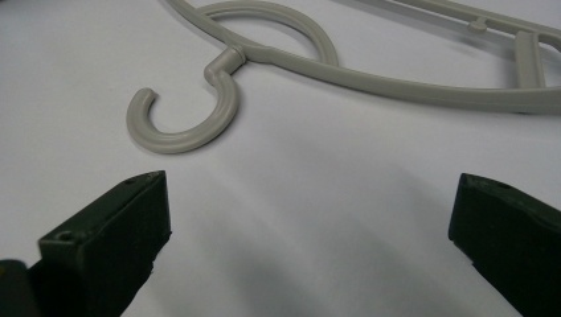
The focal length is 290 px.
> In this image, is the surface at (312, 271) over 27 cm away from the camera? Return a boolean.
false
> Between the surface at (127, 58) and the surface at (363, 130), what's closest to the camera? Tell me briefly.
The surface at (363, 130).
> What's the distance between the surface at (312, 271) and the surface at (422, 226) in cm? Round it. Tell me briefly.
Roughly 5 cm in a straight line.
> How much farther from the viewer is the surface at (40, 107) than the surface at (422, 226) in cm? Round it. Tell me briefly.
The gap is 5 cm.
> Straight-line distance, the surface at (40, 107) to the surface at (25, 32) in cm? Round it. Tell me briefly.
Roughly 9 cm in a straight line.
> Distance to the surface at (25, 32) exceeds distance to the surface at (397, 136) by how much in cm? Round it. Tell me briefly.
by 7 cm
> How far is the surface at (363, 130) away from the surface at (127, 58) in cm? Round it. Tell me briefly.
Estimated: 16 cm.
